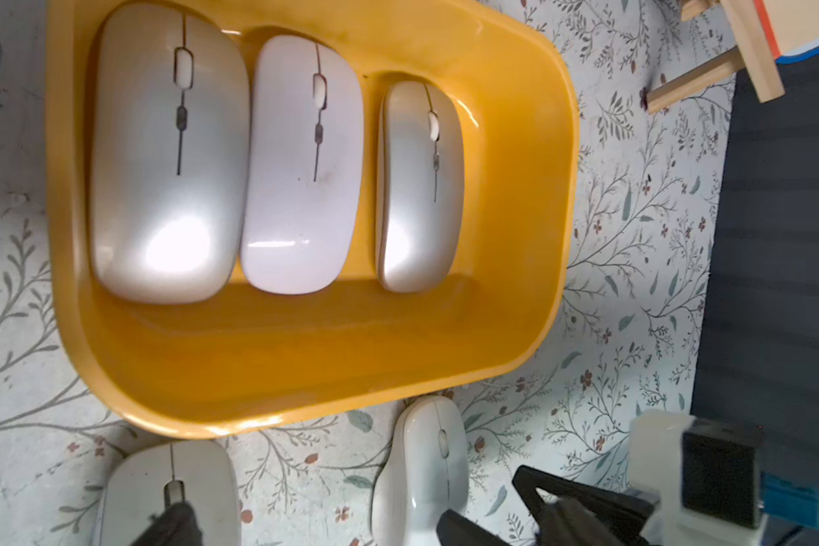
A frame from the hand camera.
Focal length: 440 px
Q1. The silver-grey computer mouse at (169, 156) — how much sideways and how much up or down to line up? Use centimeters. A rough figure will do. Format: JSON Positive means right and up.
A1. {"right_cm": -7, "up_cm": 5}

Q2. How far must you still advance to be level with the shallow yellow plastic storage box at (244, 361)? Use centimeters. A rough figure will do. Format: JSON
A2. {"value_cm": 9}

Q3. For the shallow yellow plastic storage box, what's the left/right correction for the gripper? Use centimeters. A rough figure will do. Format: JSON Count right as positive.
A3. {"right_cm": -5}

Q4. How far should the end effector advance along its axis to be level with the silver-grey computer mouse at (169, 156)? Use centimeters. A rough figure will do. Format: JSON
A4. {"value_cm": 10}

